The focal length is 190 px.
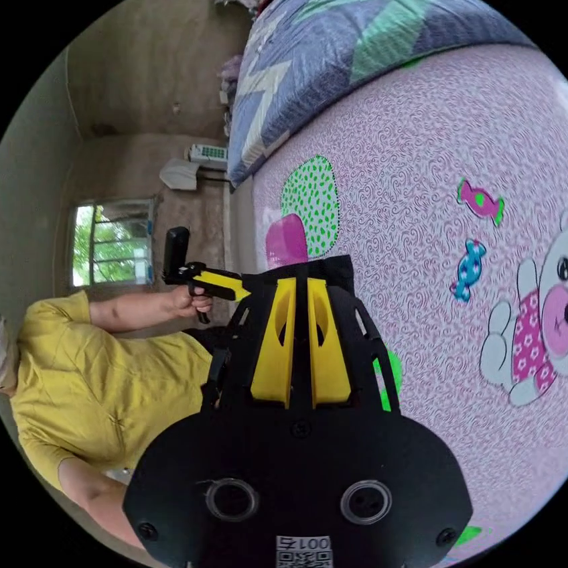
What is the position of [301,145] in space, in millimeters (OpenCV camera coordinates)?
(21, -198, 226)

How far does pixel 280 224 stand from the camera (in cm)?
27.5

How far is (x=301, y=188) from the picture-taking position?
0.230m

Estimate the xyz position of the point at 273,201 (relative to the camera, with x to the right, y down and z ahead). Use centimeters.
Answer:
(-1.8, -13.3, 29.1)

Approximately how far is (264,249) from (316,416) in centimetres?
29.4

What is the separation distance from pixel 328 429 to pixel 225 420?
3.0 cm

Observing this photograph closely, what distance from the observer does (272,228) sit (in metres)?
0.295

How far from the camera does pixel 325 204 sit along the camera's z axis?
0.650 ft

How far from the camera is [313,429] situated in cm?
4.4

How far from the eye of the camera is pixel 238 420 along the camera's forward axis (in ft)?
0.153

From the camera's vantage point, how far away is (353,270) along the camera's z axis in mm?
188

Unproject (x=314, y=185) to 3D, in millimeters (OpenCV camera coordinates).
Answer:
(35, -119, 209)

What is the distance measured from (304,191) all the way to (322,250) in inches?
3.33

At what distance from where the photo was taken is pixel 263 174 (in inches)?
12.37

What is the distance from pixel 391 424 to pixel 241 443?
0.044 meters

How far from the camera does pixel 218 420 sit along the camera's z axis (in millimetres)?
47
